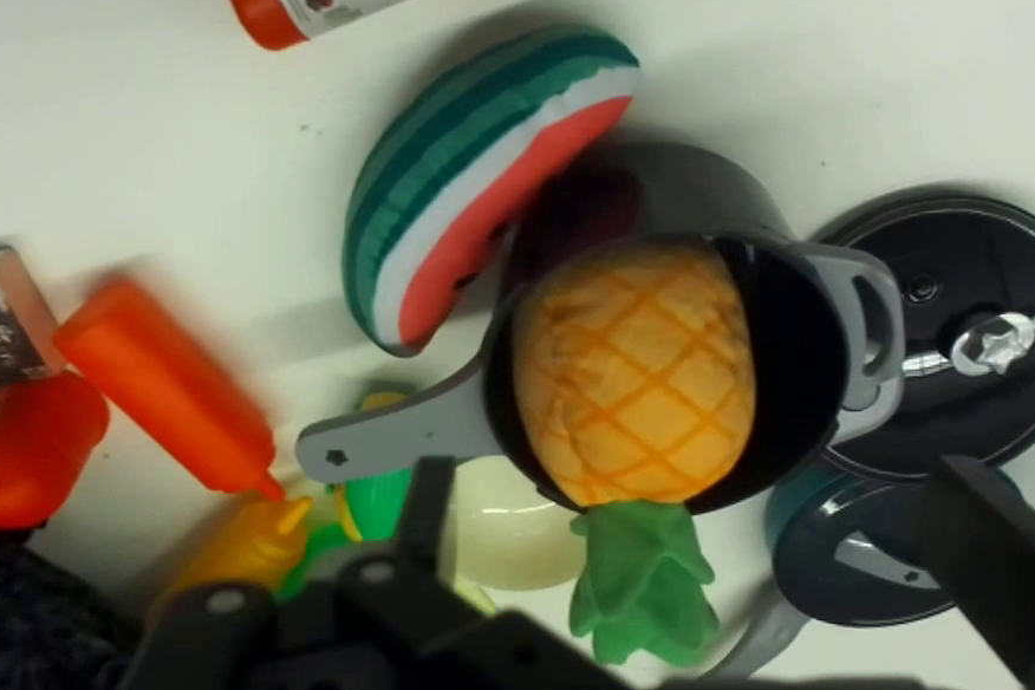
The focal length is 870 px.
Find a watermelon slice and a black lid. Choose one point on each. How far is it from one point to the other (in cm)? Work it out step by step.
Watermelon slice: at (477, 187), depth: about 26.7 cm
Black lid: at (975, 329), depth: about 32.1 cm
Gap in the image plane: about 18.6 cm
Depth gap = 32.1 - 26.7 = 5.4 cm
Distance = sqrt(gap in the image plane^2 + depth gap^2) = sqrt(18.6^2 + 5.4^2) = 19.4 cm
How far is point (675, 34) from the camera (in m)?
0.290
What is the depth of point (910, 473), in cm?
36.6
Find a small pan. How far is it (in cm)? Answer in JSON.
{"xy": [863, 565], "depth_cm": 40.2}
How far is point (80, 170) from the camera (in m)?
0.311
